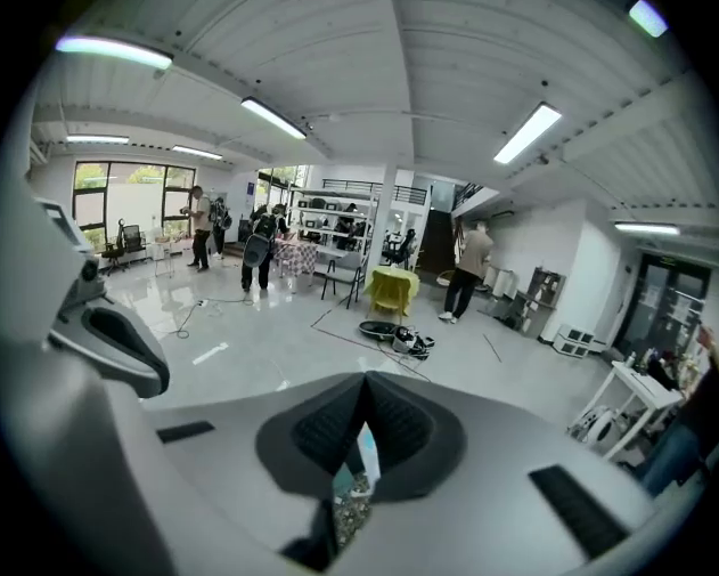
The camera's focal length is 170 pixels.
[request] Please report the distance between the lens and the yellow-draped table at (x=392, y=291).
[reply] It's roughly 2426 mm from the lens.
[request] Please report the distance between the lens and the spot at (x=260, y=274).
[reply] It's roughly 2627 mm from the lens.
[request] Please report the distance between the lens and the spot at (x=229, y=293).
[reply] It's roughly 2288 mm from the lens.
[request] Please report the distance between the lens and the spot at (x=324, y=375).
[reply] It's roughly 1348 mm from the lens.
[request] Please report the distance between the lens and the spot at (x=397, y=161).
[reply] It's roughly 3022 mm from the lens.
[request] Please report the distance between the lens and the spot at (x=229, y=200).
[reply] It's roughly 4597 mm from the lens.
